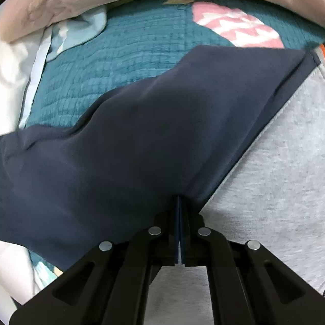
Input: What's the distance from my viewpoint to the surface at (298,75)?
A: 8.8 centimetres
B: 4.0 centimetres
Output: A
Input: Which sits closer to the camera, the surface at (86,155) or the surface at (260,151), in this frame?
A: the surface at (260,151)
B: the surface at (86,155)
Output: A
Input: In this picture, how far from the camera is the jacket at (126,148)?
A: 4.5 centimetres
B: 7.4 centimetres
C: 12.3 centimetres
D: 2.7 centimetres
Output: C
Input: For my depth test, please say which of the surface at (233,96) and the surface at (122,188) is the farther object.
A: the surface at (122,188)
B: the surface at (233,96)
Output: A
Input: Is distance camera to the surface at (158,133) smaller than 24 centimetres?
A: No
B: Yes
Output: B
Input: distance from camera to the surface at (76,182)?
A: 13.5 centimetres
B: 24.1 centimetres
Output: A
